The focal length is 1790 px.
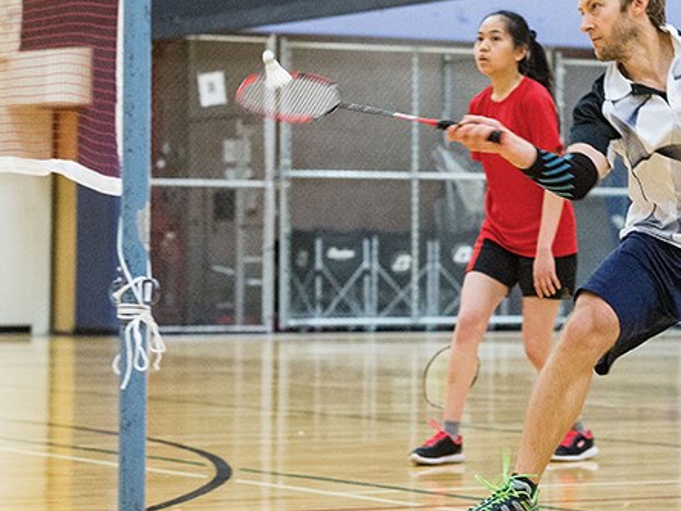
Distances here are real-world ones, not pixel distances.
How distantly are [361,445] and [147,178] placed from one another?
16.3 ft

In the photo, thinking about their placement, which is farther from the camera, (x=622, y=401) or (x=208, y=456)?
(x=622, y=401)

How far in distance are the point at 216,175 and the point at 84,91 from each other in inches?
591

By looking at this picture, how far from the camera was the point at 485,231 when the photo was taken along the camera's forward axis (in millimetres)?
7690

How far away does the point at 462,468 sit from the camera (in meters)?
7.37

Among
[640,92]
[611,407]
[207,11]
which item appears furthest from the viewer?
[207,11]

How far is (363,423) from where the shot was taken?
31.9 ft

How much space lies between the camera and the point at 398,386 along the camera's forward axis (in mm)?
12684

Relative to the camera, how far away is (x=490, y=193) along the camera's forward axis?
7698mm

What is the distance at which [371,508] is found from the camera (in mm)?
6055

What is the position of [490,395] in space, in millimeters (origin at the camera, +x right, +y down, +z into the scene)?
(1000, 934, 11945)

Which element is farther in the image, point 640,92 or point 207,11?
point 207,11

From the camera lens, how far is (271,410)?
10553mm

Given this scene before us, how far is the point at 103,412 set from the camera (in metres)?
10.5

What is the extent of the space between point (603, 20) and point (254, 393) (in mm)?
6999

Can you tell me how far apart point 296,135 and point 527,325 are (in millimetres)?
14205

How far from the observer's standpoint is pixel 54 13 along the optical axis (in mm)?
7334

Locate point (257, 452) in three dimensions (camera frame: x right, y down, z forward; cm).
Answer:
(-37, 88, 805)

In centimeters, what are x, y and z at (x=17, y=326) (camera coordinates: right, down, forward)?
(-395, 87, 2211)

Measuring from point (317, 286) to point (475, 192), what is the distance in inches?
94.2

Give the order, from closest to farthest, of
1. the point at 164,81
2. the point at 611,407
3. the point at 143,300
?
1. the point at 143,300
2. the point at 611,407
3. the point at 164,81

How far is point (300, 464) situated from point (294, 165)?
1441cm

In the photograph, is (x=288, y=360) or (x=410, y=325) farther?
(x=410, y=325)
